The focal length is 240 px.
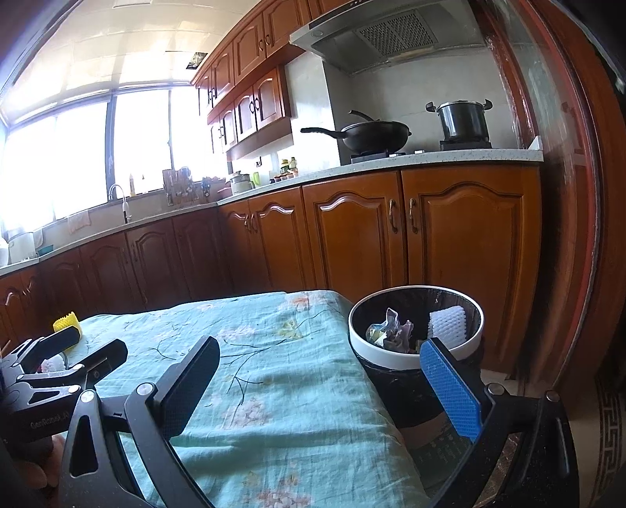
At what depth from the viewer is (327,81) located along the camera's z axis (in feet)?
3.445

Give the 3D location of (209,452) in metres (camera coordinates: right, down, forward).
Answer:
(-0.099, 0.169, 0.155)

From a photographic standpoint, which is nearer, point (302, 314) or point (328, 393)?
point (328, 393)

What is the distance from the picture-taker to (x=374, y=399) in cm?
21.9

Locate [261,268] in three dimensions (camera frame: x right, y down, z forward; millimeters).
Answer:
(-342, 3, 1429)

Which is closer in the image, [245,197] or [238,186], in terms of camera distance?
[245,197]

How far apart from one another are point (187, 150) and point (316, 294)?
7.477 ft

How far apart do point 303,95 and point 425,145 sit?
2.537 feet

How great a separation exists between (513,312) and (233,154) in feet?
7.810

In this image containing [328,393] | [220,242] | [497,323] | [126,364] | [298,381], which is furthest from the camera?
[220,242]

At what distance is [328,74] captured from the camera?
1.050 m

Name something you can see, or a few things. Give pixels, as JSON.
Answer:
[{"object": "white foam fruit net", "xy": [448, 322]}]

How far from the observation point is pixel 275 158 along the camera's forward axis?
187.0 cm

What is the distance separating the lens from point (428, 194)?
662 millimetres

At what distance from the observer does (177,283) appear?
1.449 meters

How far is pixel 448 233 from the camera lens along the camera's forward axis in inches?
26.00

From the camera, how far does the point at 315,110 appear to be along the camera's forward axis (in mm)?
1165

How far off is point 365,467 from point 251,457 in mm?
98
